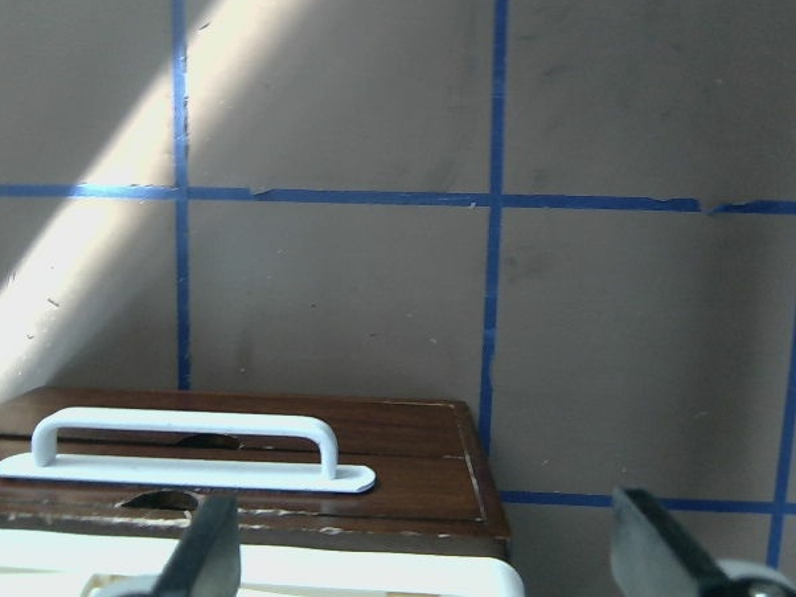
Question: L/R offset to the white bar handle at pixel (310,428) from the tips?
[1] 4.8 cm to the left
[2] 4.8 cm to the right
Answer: [1]

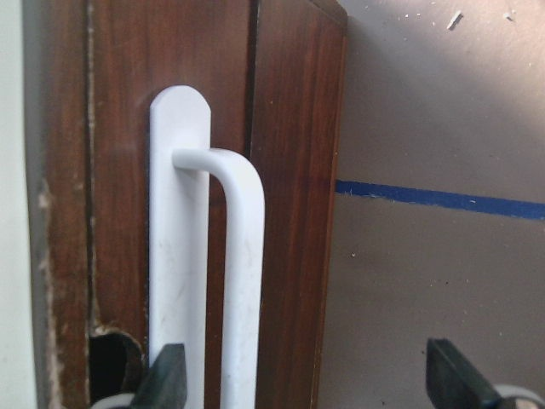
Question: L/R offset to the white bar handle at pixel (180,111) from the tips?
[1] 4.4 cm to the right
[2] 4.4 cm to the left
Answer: [2]

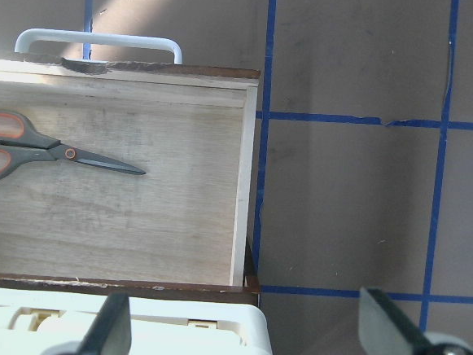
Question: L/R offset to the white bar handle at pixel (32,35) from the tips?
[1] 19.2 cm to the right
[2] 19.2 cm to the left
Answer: [2]

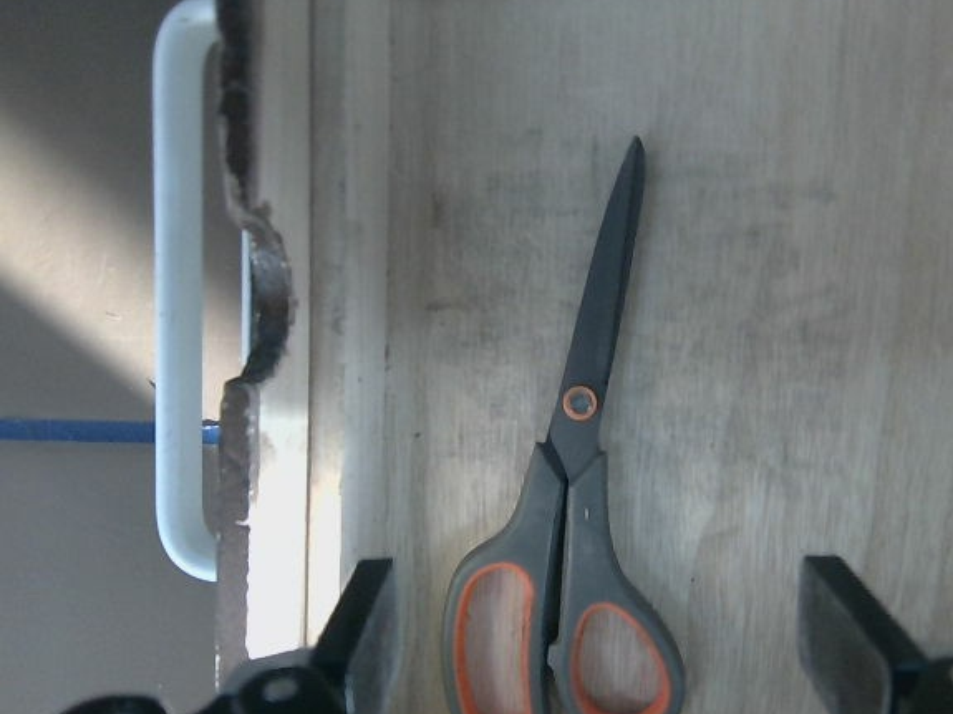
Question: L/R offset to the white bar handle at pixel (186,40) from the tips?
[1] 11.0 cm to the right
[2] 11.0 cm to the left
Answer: [2]

